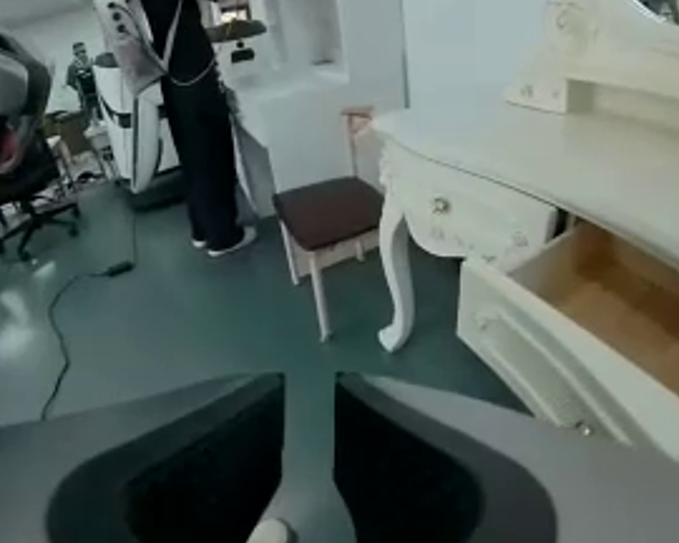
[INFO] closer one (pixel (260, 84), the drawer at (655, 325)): drawer at (655, 325)
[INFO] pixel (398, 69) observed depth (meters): 1.45
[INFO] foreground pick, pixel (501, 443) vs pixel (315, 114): pixel (501, 443)
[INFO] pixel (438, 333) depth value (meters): 1.42
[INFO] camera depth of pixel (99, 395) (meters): 1.33
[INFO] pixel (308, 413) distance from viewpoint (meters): 1.23
